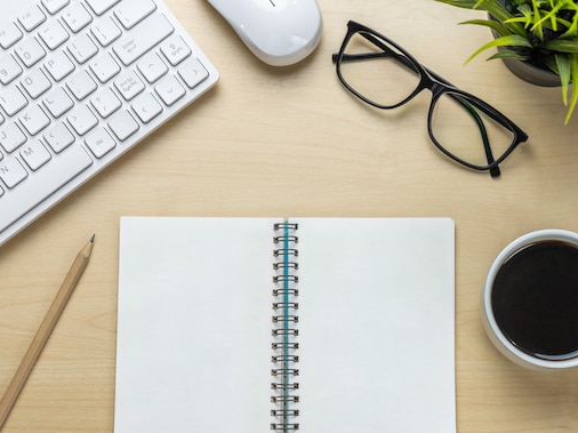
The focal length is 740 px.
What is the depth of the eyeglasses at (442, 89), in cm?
70.4
